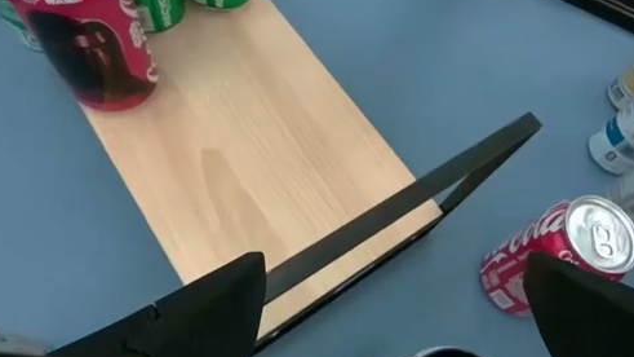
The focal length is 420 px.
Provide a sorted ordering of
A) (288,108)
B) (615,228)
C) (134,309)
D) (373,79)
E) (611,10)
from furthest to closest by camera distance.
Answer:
1. (611,10)
2. (373,79)
3. (288,108)
4. (134,309)
5. (615,228)

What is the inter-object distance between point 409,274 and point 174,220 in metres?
0.20

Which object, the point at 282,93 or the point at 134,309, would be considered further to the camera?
the point at 282,93

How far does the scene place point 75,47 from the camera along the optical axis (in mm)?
284

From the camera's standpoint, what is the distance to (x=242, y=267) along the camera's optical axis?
96mm

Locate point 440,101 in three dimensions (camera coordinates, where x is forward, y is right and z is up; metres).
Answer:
(0.456, 0.137, 0.085)

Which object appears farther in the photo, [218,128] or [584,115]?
[584,115]

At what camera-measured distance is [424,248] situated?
1.209ft

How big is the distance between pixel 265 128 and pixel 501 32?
357 millimetres

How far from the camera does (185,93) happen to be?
0.36 m

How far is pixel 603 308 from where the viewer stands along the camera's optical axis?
71 mm

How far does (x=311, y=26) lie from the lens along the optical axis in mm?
483

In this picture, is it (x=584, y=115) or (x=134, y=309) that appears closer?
(x=134, y=309)

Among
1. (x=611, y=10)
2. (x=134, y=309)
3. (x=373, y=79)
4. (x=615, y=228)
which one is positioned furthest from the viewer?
(x=611, y=10)

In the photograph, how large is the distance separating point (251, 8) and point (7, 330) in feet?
1.07

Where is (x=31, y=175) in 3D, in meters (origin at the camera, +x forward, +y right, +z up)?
(0.356, -0.227, 0.002)

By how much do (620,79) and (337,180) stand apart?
402mm

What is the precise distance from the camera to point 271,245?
1.004 feet

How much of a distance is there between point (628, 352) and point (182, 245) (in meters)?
0.28

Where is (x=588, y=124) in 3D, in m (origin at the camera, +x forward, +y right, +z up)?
(0.469, 0.322, 0.064)

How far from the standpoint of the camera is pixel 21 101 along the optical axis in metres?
0.39

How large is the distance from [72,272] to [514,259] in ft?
1.08

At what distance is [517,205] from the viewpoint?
1.329 feet
